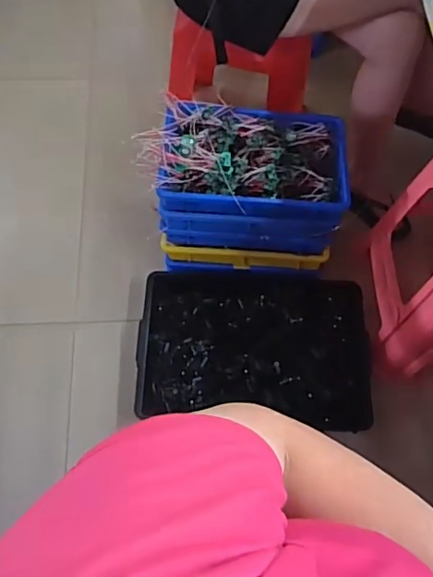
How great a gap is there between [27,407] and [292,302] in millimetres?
657

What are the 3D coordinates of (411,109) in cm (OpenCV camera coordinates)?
(44.5, -40.9, 120.9)

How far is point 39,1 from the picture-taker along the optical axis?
5.880 ft

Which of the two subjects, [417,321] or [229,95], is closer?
[417,321]

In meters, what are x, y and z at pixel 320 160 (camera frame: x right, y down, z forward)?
(0.207, -0.255, 1.049)

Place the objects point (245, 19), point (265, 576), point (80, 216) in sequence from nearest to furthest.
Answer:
point (265, 576) → point (245, 19) → point (80, 216)

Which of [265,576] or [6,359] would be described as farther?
[6,359]

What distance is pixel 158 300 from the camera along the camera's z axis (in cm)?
123.5

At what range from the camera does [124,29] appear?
169.9 centimetres

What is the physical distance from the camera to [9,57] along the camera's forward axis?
1.725m

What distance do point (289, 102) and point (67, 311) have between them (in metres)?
0.733

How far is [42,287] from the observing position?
1.298 m

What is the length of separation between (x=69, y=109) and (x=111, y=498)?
1.582 meters

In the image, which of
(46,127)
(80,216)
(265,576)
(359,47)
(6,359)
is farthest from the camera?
(46,127)

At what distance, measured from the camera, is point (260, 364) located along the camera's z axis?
1167 mm

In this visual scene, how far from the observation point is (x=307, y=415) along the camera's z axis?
1.083 m

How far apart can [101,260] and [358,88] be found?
28.90 inches

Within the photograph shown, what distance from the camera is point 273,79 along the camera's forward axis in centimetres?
114.8

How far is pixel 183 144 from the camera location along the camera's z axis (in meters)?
1.042

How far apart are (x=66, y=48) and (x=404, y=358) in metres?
1.426

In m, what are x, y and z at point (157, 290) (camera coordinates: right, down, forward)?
(-0.139, 0.004, 1.235)

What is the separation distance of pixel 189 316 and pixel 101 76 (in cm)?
90.0

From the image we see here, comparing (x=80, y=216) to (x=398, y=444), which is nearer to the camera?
(x=398, y=444)
